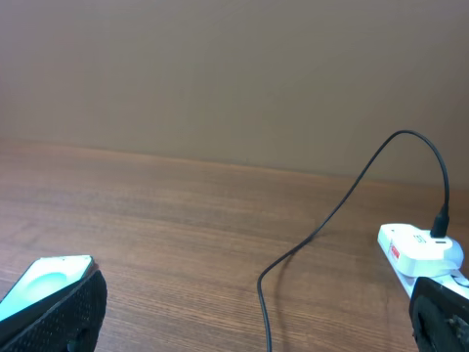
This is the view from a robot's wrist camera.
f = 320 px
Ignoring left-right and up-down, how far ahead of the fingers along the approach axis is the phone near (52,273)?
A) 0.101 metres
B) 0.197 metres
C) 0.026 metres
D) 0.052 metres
B
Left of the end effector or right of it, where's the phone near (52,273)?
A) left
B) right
A
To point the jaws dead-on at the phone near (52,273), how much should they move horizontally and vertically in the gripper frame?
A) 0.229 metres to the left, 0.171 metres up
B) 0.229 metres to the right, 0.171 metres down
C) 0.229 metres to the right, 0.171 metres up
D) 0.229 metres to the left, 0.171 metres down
D
